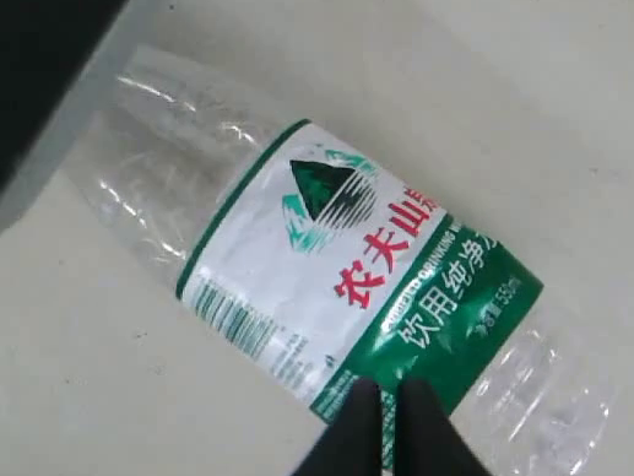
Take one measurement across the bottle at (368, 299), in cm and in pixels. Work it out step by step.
Physical span ≈ 22.2 cm
Opposite edges: (107, 105), (584, 460)
Span in pixels = √((584 - 107)² + (460 - 105)²) = 595 px
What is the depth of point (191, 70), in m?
0.227
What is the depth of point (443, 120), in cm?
21.3
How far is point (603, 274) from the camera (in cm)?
20.9
